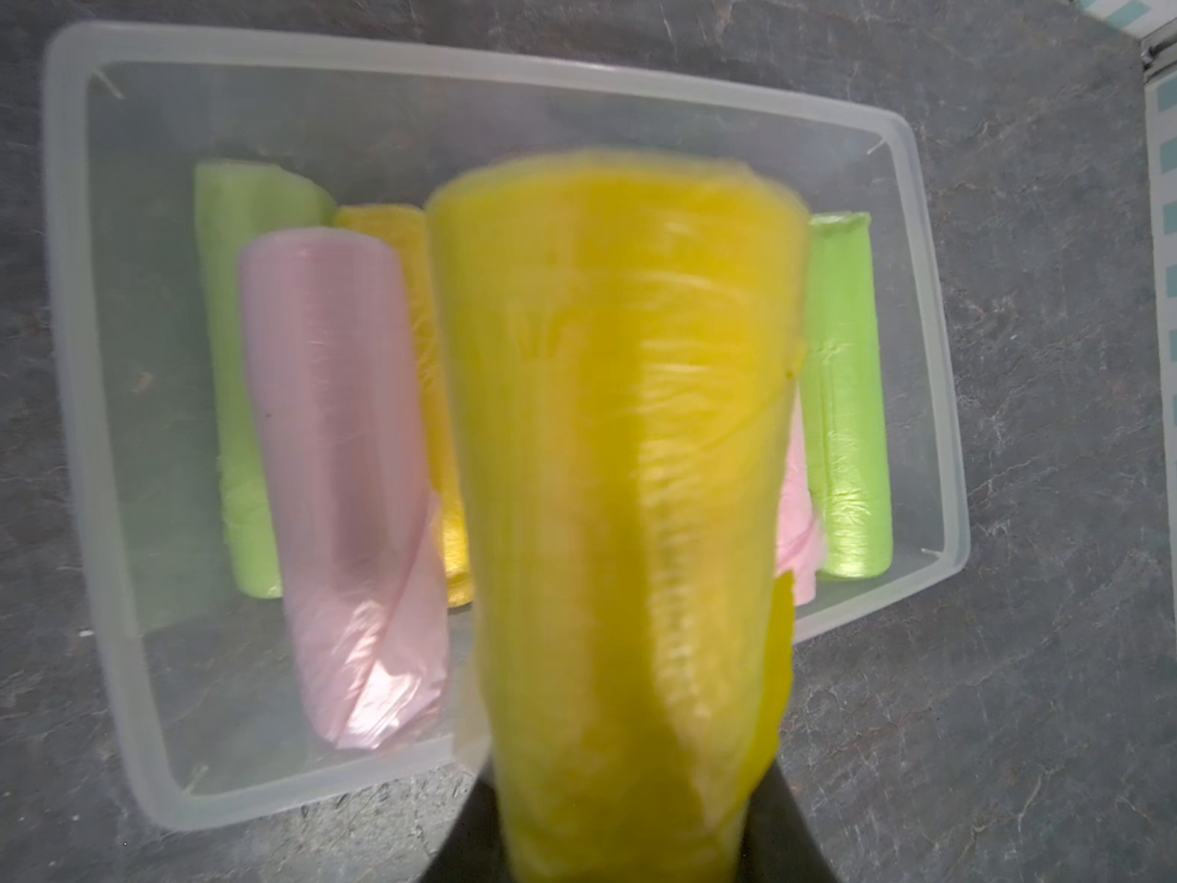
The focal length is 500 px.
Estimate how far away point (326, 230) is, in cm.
14.0
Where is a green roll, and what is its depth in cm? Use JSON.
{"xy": [842, 394], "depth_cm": 20.6}
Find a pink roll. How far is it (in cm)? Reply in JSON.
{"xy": [324, 294], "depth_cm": 13.9}
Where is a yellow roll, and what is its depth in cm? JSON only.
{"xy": [388, 222], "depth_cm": 18.2}
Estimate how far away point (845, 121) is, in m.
0.215
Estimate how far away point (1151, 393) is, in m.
0.442
